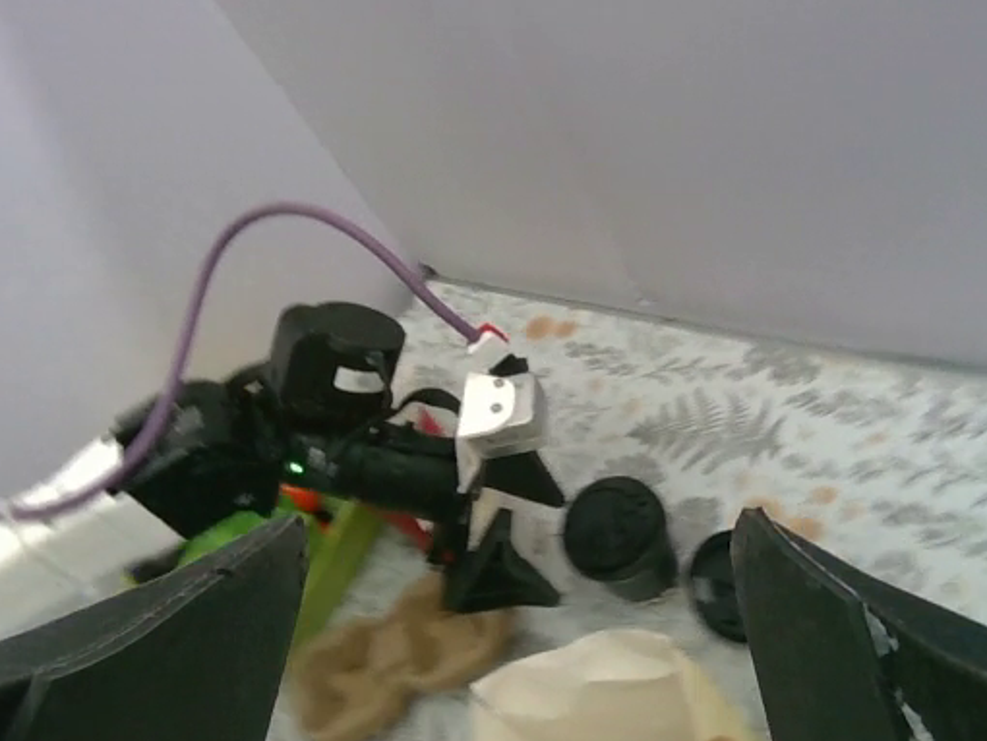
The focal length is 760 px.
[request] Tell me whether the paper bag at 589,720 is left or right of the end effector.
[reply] Going by the photo, right.
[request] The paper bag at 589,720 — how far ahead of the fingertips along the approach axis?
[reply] Roughly 69 mm.
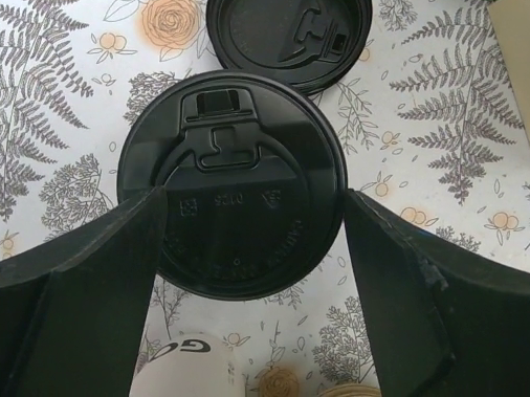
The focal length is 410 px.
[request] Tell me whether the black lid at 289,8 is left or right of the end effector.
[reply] Going by the photo, right.
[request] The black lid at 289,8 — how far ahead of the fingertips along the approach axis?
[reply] Roughly 137 mm.
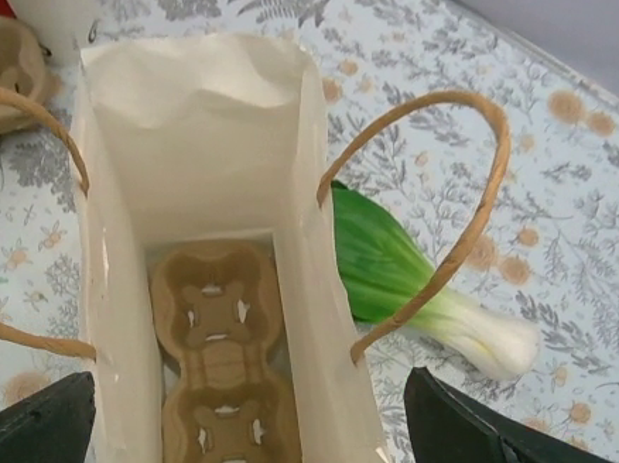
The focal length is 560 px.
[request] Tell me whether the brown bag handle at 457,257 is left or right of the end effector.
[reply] Going by the photo, right.
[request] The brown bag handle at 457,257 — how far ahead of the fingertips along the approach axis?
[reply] Roughly 29 mm.
